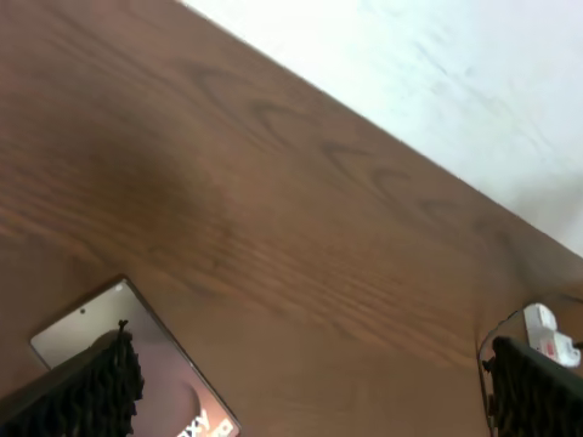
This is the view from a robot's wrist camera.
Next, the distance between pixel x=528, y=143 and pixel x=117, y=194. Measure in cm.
distance from pixel x=528, y=143 to pixel x=117, y=194 is roughly 61.8 cm
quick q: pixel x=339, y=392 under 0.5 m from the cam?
Yes
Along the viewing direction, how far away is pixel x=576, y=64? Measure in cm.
Looking through the camera, pixel x=576, y=64 is about 49.6 cm away.
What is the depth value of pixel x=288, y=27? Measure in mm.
The depth of pixel x=288, y=27 is 516 mm.
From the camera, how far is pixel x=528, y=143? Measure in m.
Pixel x=528, y=143 appears at a camera distance of 0.625 m.
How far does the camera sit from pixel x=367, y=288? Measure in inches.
From the lens, pixel x=367, y=288 is about 19.1 in away.
